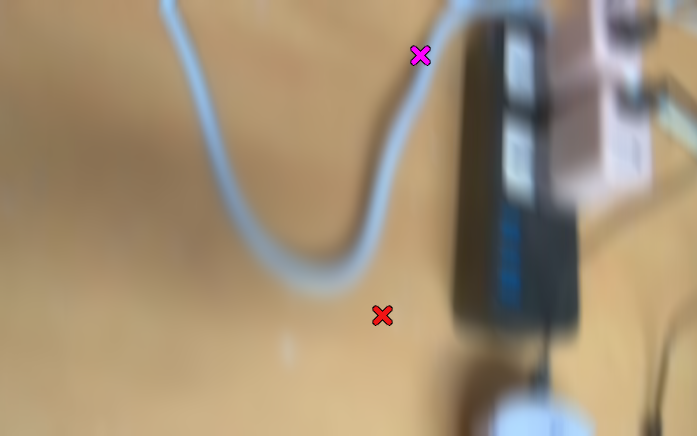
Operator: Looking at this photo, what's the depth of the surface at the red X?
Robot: 0.280 m
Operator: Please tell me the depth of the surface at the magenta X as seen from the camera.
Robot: 0.328 m
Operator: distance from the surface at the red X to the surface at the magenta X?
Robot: 0.138 m
